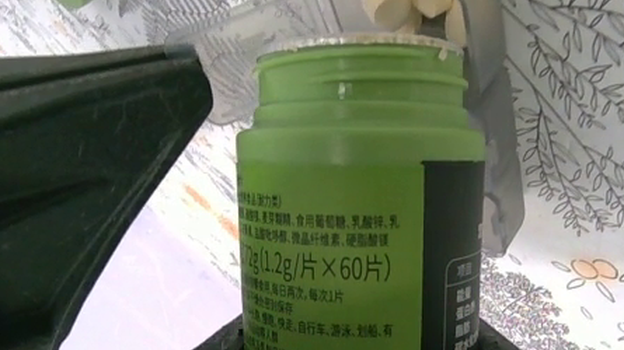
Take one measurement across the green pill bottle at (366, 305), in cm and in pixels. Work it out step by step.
True span ≈ 4.4 cm
Edge pixels: (244, 305), (477, 305)
Span in pixels = 477 - 244 = 233 px
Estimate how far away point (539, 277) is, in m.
0.205
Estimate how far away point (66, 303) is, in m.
0.140
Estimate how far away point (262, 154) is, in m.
0.093
